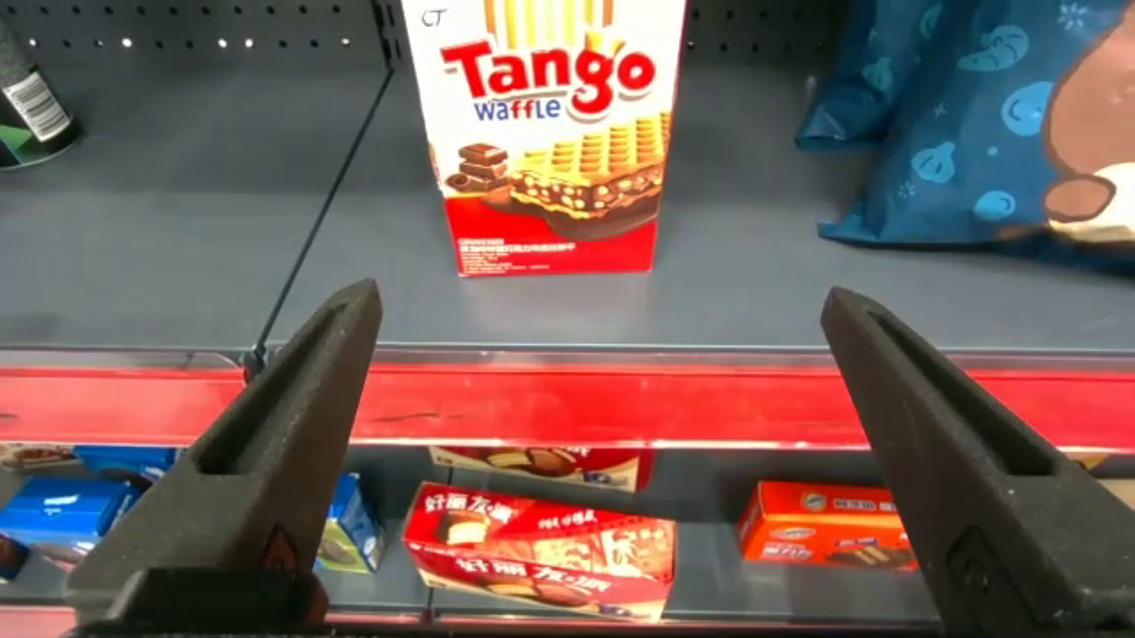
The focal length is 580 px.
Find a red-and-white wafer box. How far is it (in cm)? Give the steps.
Pixel: (550, 133)
Edge pixels: (428, 138), (669, 138)
Size in pixels = 669 - 428 = 241 px
True size: about 9.4 cm
Distance from the camera = focal length * true size / size in pixels = 580 * 9.4 / 241 = 22.6 cm
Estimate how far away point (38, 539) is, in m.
0.508
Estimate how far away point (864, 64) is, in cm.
32.5
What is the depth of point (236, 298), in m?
0.277
